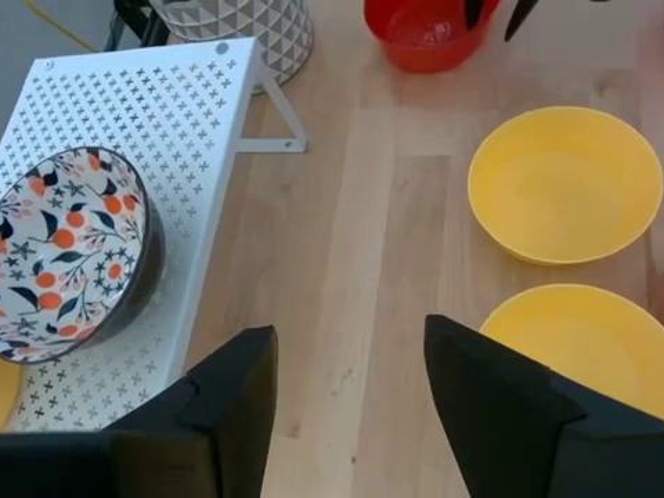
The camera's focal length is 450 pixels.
Prompt: Which way should the camera turn, left or right, for the mosaic bowl @ x=67, y=264 to leave the frame before whatever is at the centre of the current view does? Return JSON.
Response: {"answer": "right"}

Prompt: For someone behind the camera facing the same way, is the mosaic bowl @ x=67, y=264 on their right-hand side? Return JSON.
Response: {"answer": "no"}

Prompt: Which way, left or right, is the correct direction to pan the camera to centre the yellow mini bowl @ x=565, y=174? Return JSON.
Response: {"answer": "right"}

